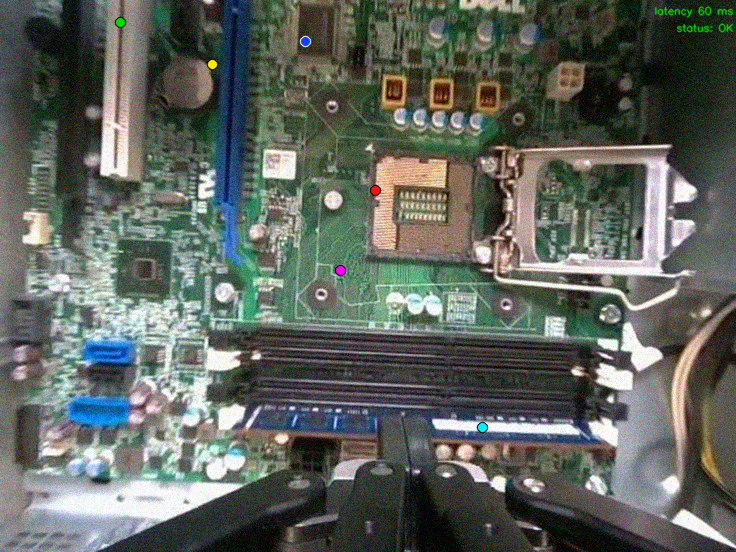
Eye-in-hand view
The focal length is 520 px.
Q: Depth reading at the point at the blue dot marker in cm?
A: It's roughly 20.3 cm from the lens.
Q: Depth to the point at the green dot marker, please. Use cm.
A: The point at the green dot marker sits about 18.9 cm away.
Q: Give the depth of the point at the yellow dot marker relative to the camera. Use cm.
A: 20.1 cm or so.
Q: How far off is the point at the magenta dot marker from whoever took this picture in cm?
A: Around 20.9 cm.
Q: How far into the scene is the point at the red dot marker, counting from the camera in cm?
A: Estimated at 20.6 cm.
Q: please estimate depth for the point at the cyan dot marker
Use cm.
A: I'd say 19.3 cm.
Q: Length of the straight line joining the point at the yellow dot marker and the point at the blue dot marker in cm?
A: Roughly 3.8 cm.
